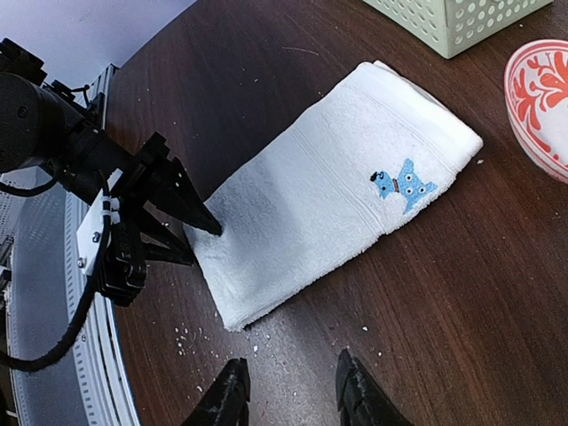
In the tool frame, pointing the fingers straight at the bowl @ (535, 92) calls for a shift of 188mm right and 105mm up.
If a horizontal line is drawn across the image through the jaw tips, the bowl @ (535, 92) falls above it.
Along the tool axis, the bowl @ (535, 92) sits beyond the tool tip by 125mm.
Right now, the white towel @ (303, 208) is 161mm from the gripper tips.
